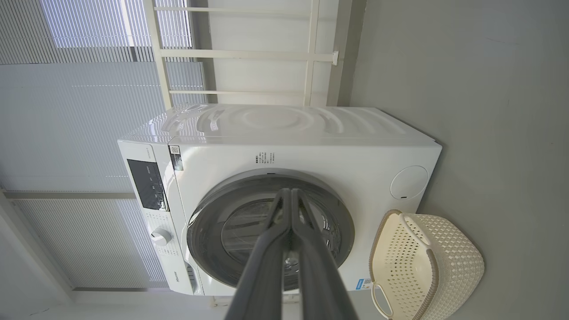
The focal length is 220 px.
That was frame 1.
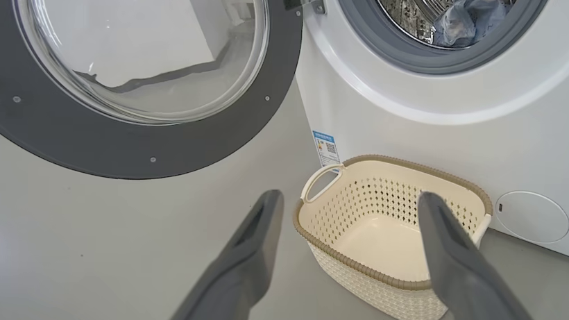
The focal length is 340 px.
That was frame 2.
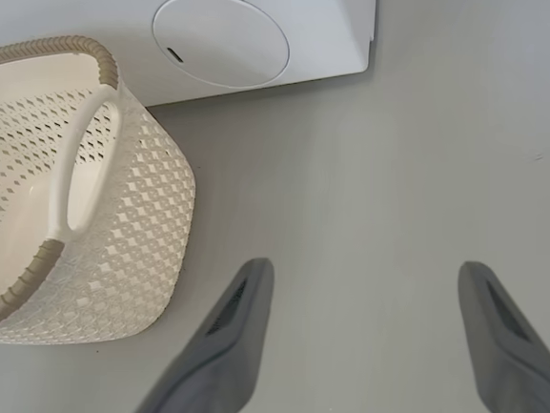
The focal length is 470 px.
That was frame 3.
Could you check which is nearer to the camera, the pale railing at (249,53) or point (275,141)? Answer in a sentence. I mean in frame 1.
When the pale railing at (249,53) and point (275,141) are compared by distance to the camera, the closer is point (275,141).
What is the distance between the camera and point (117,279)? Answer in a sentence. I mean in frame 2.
The picture puts point (117,279) at a depth of 74.4 centimeters.
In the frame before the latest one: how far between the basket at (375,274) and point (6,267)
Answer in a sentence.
distance from the basket at (375,274) to point (6,267) is roughly 90.3 centimeters
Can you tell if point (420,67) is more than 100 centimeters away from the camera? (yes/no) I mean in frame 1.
no
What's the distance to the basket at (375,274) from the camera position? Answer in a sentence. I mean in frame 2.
Seen from the camera, the basket at (375,274) lies at a depth of 40.0 centimeters.
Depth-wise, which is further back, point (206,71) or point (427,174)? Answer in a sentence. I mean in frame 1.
Of point (206,71) and point (427,174), the more remote from the camera is point (206,71).
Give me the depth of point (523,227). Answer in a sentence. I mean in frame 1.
From the lens, point (523,227) is about 36.0 centimeters away.
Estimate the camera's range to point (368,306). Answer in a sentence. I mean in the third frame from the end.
In camera coordinates, point (368,306) has a depth of 100.8 centimeters.
